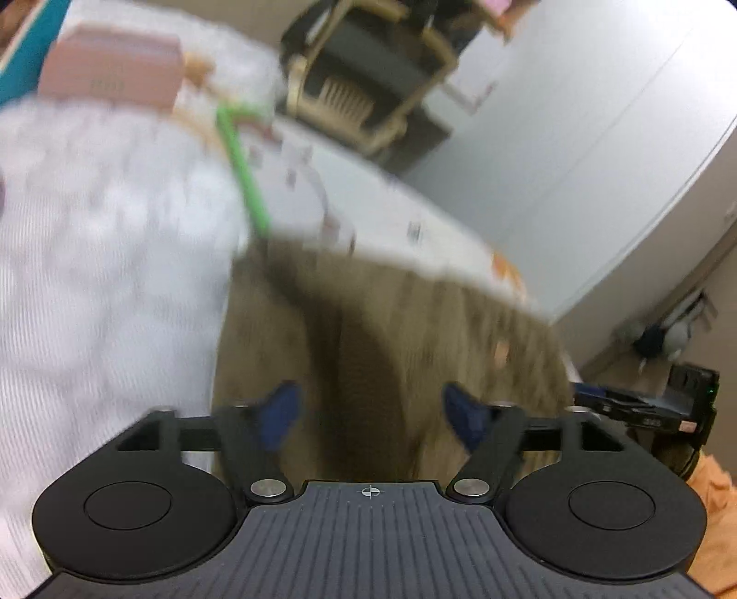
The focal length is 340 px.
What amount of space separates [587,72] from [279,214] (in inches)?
56.55

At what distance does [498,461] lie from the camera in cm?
7.0

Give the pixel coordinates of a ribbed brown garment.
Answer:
(392,323)

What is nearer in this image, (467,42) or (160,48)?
(160,48)

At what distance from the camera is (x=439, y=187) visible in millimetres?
1604

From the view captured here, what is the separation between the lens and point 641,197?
0.76 metres

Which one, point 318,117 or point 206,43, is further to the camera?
point 318,117

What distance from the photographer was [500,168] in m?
1.28

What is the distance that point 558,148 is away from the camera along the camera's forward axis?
1050 millimetres

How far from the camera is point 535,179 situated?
1.12 metres

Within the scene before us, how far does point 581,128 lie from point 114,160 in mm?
1350

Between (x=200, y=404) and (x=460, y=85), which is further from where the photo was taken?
(x=460, y=85)

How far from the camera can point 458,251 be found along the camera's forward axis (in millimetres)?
557

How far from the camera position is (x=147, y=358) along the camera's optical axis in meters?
0.16

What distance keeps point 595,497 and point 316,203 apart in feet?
1.25

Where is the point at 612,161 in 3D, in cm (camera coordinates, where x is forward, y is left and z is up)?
(84.7, -78.8, 48.3)

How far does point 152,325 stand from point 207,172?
0.21 metres

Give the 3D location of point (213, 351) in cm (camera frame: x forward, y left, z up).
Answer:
(19.8, 9.6, -2.6)
